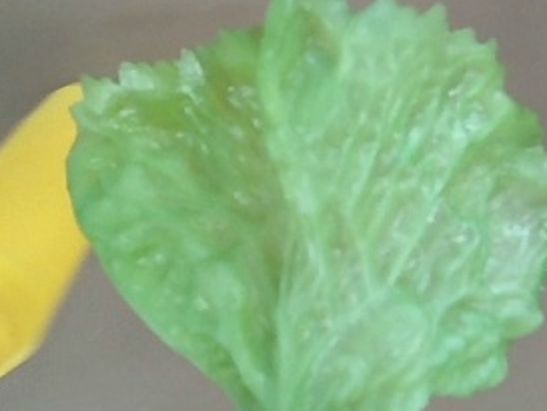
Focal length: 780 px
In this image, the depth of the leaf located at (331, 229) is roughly 15 cm.
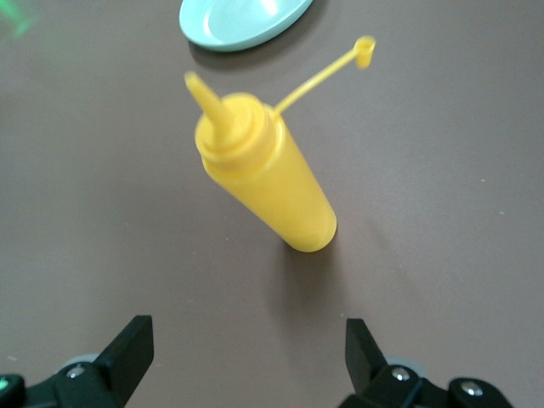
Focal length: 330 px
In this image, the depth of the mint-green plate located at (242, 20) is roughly 42 cm.
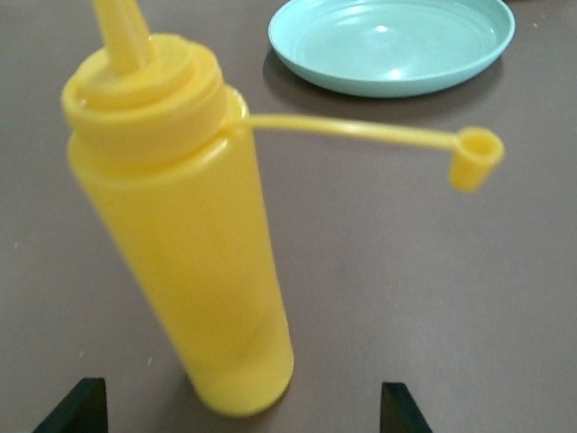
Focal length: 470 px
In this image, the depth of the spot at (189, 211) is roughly 11 cm.
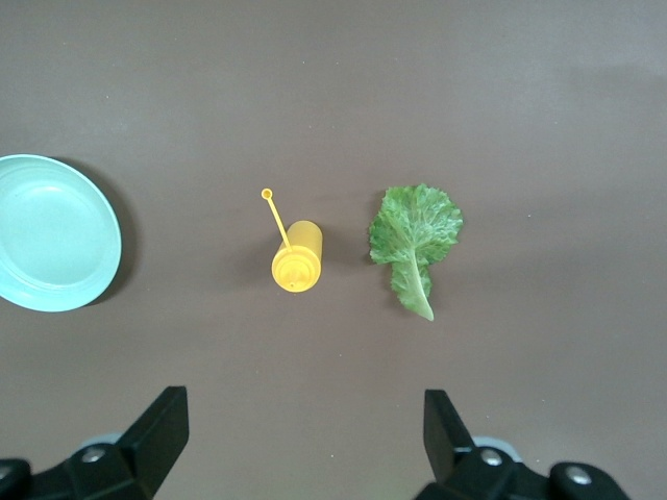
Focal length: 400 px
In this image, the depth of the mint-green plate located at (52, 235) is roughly 51 cm.
